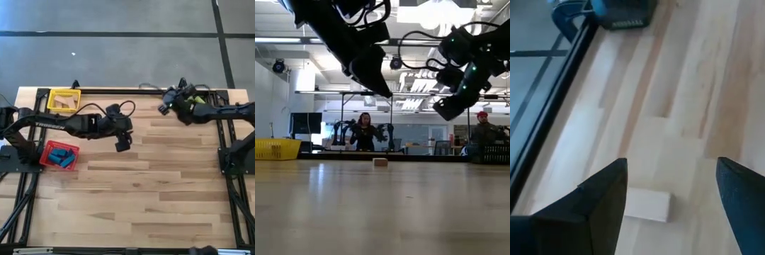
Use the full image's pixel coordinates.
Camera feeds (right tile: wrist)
- gripper pushed 20 centimeters where it points... still short of the tan block located at <646, 205>? Answer in JSON.
- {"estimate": false}
- left or right for the tan block located at <646, 205>
Answer in JSON.
- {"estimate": "left"}
